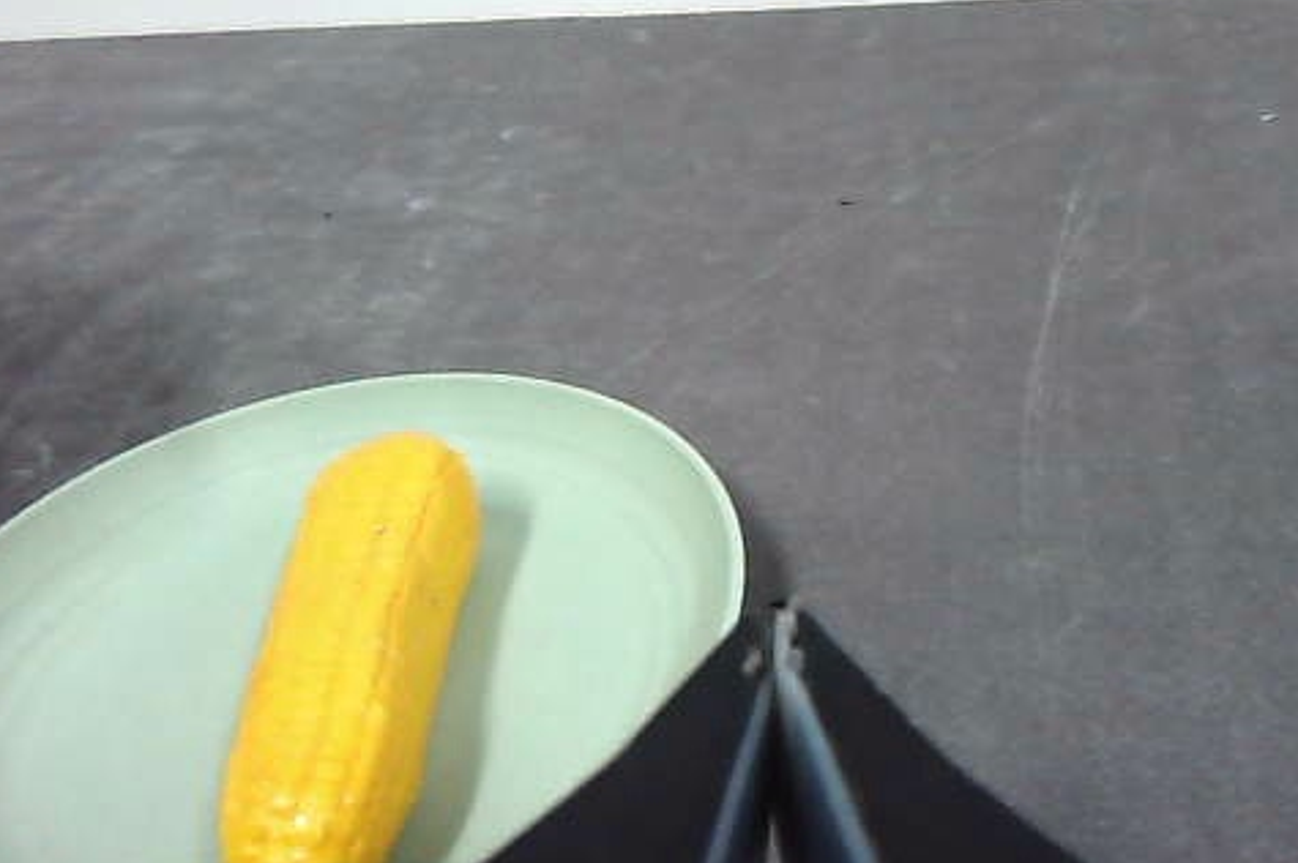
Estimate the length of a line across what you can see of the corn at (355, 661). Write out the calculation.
True size ≈ 3.9 cm
Edges: (263, 638), (443, 684)
Size in pixels = √((443 − 263)² + (684 − 638)²) = 186 px
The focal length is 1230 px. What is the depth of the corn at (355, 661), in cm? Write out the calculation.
Depth = focal length × true size ÷ size in pixels = 1230 × 3.9 ÷ 186 = 25.8 cm
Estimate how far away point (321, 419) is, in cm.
36.1
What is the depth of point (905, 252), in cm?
46.9
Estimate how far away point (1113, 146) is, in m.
0.538
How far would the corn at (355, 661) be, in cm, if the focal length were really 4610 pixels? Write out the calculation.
Depth = focal length × true size ÷ size in pixels = 4610 × 3.9 ÷ 186 = 96.7 cm
